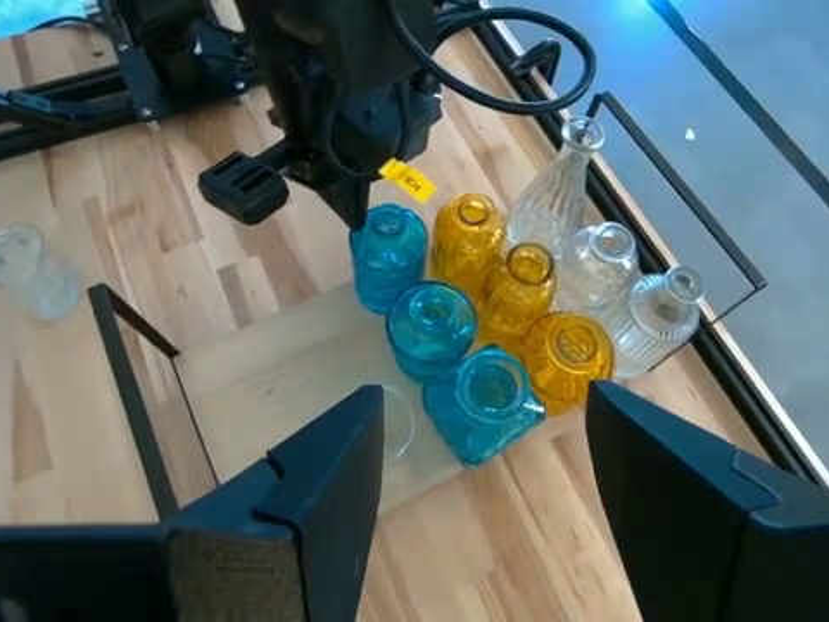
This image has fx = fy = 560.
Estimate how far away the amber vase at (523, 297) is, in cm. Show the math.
Real size ~ 5.3 cm
Edges: (484, 284), (548, 306)
Size in pixels = sqrt((548 - 484)**2 + (306 - 284)**2) = 68 px
Depth = focal length * real size / size in pixels = 560 * 5.3 / 68 = 43.6 cm
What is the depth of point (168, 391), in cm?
51.4
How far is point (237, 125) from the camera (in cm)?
64.8
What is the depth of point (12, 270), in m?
0.478
